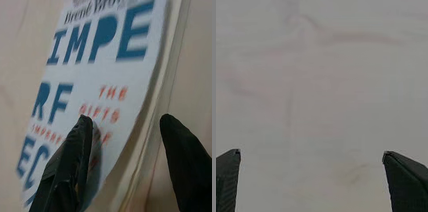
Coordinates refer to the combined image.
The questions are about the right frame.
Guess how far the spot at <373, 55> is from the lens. 339 mm
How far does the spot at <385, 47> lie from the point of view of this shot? 347 mm
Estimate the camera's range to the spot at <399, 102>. 293 mm
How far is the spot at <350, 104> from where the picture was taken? 288 mm
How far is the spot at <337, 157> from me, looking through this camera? 246 mm
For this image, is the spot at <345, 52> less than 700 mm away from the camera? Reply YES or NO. YES
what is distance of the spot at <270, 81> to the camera 304 mm
